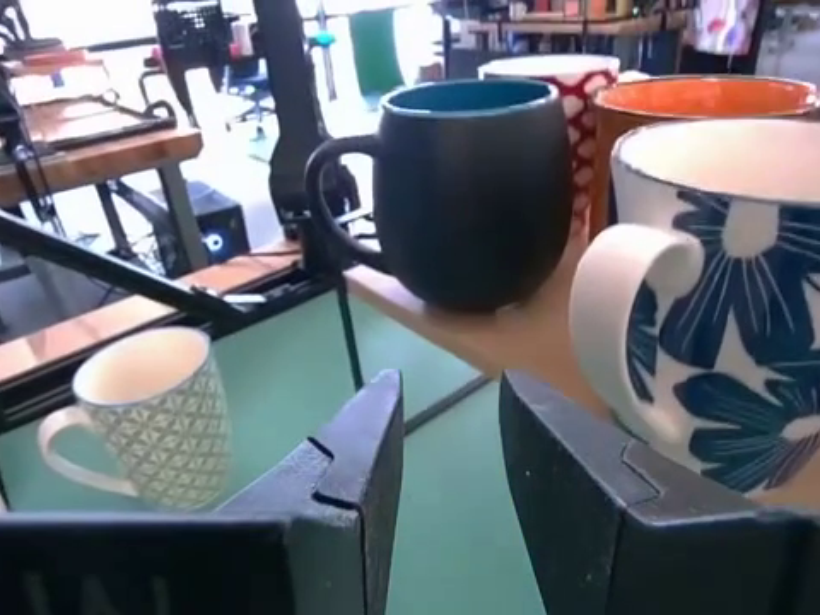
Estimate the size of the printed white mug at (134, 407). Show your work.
Actual size ≈ 10.6 cm
Opposite edges: (134, 335), (134, 496)
Size in pixels = 496 - 335 = 161 px
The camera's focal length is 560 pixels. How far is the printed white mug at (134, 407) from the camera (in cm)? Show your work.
Distance from the camera = focal length · actual size / size in pixels = 560 · 10.6 / 161 = 36.9 cm
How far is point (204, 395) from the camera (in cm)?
35.0
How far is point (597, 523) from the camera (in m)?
0.067
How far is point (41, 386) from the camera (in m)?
0.500
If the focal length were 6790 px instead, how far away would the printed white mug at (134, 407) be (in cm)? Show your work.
Distance from the camera = focal length · actual size / size in pixels = 6790 · 10.6 / 161 = 447.0 cm
